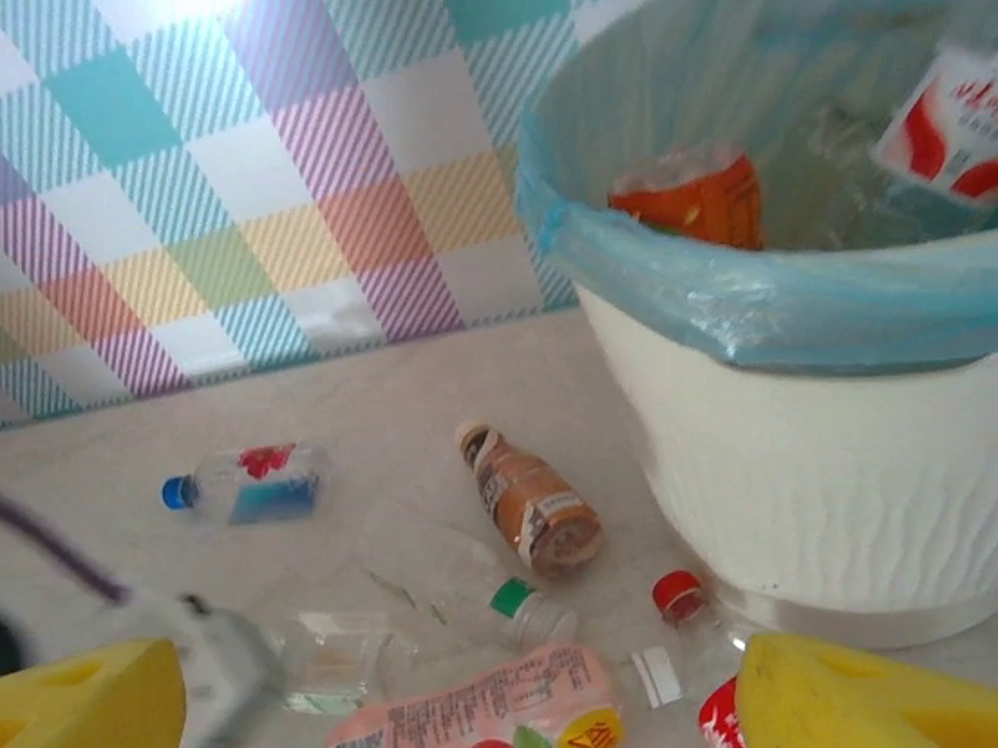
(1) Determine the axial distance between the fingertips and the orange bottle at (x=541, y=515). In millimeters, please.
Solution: 317mm.
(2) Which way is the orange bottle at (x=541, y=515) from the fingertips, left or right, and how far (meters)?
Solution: Looks like 0.058m right.
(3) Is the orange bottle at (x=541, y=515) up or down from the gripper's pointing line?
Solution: Move down.
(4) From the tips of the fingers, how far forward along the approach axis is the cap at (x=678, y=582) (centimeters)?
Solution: Something like 27.2cm.
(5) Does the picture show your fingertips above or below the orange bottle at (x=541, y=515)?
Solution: The fingertips appear below the orange bottle at (x=541, y=515) in the picture.
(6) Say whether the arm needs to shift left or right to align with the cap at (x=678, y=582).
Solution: Right, no doubt.
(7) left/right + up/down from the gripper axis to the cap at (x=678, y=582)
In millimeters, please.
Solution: Go 138mm right and 215mm down.
